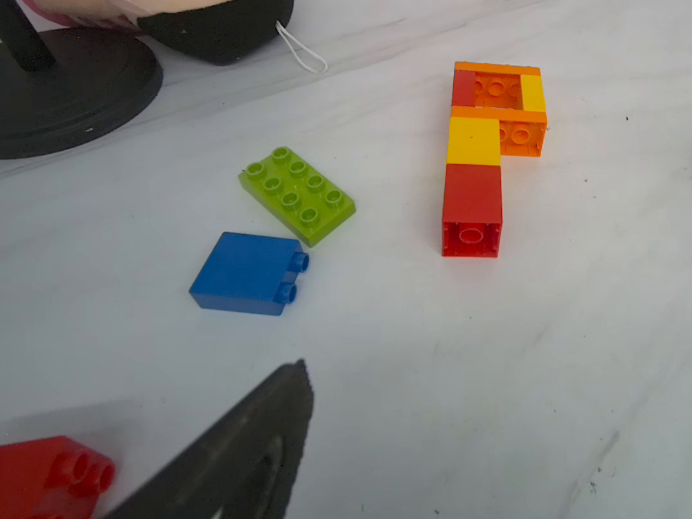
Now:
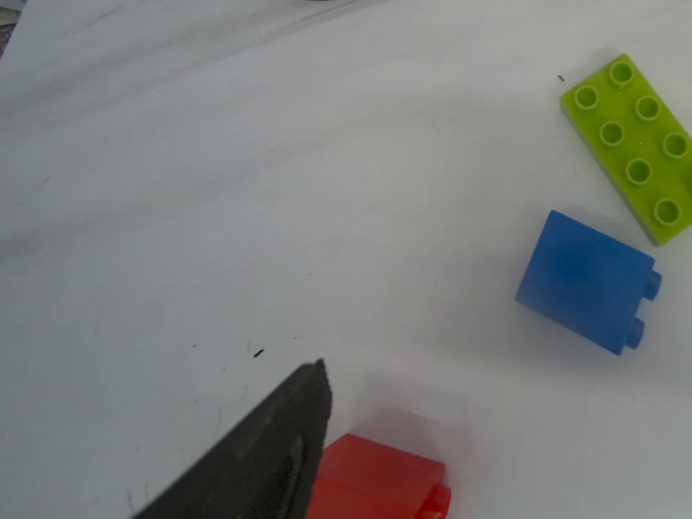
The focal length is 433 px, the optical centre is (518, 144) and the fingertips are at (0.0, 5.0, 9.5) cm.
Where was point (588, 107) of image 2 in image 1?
[255, 173]
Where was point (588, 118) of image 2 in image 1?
[255, 179]
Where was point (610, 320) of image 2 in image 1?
[266, 285]
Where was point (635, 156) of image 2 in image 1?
[287, 191]
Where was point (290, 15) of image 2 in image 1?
out of view
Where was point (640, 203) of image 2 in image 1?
[291, 216]
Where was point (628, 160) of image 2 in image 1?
[282, 194]
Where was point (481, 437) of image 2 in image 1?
[151, 422]
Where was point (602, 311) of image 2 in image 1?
[260, 282]
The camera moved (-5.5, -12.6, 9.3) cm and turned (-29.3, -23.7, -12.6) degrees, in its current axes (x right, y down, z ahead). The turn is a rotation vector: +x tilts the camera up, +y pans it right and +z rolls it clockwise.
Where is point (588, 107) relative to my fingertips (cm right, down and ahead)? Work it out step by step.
Match in image 1: (255, 173)
Lens distortion: small
Corrected for the turn = (255, 173) rotated by (29.3, 23.7, 12.6) degrees = (470, -91)
Disparity in y = -91 - 107 = -198 px
Pixels from centre = -91 - 144 = -235 px
Depth = (focal length · move down - pixels from centre · move ahead) / disparity = (433 · (-12.6) - (-235) · 9.3) / (-198) = (-5455.8 - (-2185.5)) / (-198) = -3270.3 / (-198) = 16.5 cm
Right of the camera = (x - centre x) · depth / focal length = (588 - 518) · 16.5 / 433 = 2.7 cm
Down from the camera = (y - centre y) · depth / focal length = (107 - 144) · 16.5 / 433 = -1.4 cm
Offset = (right, down, depth) - fingertips = (2.7, -1.4, 16.5) - (0.0, 5.0, 9.5) = (2.7, -6.4, 7.0) cm
If I closed now, would that point be between the fingertips? no
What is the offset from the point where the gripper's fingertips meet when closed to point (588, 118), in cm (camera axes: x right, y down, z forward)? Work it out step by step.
Match in image 1: (255, 179)
Lens distortion: small
Corrected for the turn = (255, 179) rotated by (29.3, 23.7, 12.6) degrees = (469, -84)
Disparity in y = -84 - 118 = -202 px
Pixels from centre = -84 - 144 = -228 px
Depth = (focal length · move down - pixels from centre · move ahead) / disparity = (433 · (-12.6) - (-228) · 9.3) / (-202) = (-5455.8 - (-2120.4)) / (-202) = -3335.4 / (-202) = 16.5 cm
Right of the camera = (x - centre x) · depth / focal length = (588 - 518) · 16.5 / 433 = 2.7 cm
Down from the camera = (y - centre y) · depth / focal length = (118 - 144) · 16.5 / 433 = -1.0 cm
Offset = (right, down, depth) - fingertips = (2.7, -1.0, 16.5) - (0.0, 5.0, 9.5) = (2.7, -6.0, 7.0) cm
If I closed now, would that point be between the fingertips? no
